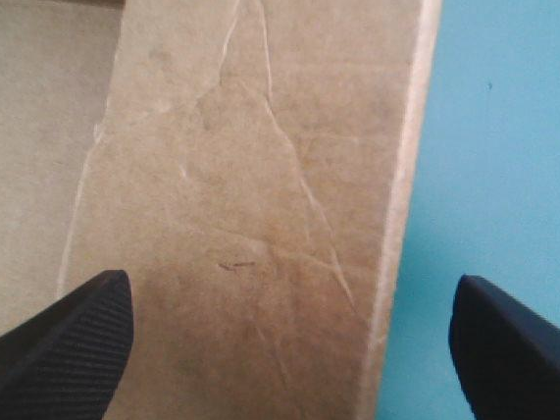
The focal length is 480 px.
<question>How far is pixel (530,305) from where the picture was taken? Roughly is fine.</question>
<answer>~20 cm.</answer>
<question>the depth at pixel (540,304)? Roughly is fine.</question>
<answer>~20 cm.</answer>
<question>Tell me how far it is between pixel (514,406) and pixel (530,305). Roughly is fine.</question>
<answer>~12 cm.</answer>
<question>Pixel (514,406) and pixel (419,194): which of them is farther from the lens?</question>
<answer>Pixel (419,194).</answer>
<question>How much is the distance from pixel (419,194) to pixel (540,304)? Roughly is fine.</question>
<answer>~7 cm.</answer>
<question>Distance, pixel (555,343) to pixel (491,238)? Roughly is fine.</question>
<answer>~12 cm.</answer>
